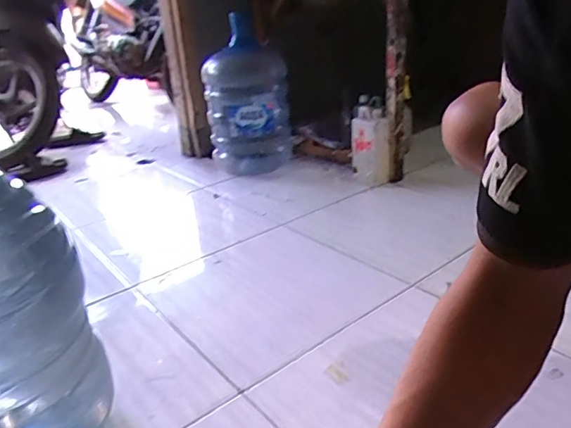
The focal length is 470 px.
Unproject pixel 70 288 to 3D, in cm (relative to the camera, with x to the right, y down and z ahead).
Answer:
(-24.2, 8.4, 53.5)

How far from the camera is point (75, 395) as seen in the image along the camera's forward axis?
54.3cm

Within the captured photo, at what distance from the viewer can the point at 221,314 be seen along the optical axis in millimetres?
887

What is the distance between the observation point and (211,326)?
33.58 inches

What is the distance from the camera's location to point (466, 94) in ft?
1.819

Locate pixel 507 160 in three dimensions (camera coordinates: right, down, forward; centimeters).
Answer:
(14.2, -3.4, 30.3)

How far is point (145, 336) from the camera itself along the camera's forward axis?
0.812 meters

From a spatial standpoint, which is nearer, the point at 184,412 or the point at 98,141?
the point at 184,412

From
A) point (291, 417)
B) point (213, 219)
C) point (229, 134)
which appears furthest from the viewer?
point (229, 134)

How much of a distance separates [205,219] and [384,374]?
0.687 m

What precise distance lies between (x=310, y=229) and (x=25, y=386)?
2.488 ft

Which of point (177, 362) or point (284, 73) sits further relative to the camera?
point (284, 73)

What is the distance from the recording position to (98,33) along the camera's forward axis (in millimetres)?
2263

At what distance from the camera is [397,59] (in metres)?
1.206

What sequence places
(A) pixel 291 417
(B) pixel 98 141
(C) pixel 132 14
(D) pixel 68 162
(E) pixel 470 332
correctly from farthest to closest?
(C) pixel 132 14 → (B) pixel 98 141 → (D) pixel 68 162 → (A) pixel 291 417 → (E) pixel 470 332

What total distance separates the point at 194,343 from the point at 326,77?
1204 mm

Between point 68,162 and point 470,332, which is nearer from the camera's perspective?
point 470,332

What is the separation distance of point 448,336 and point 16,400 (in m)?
0.429

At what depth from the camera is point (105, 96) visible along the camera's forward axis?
2512 mm

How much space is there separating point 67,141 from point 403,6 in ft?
4.024

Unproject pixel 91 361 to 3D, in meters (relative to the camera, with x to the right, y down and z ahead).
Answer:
(-0.232, 0.177, 0.568)

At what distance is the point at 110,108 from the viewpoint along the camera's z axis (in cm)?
246.6

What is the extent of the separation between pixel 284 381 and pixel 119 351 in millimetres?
282
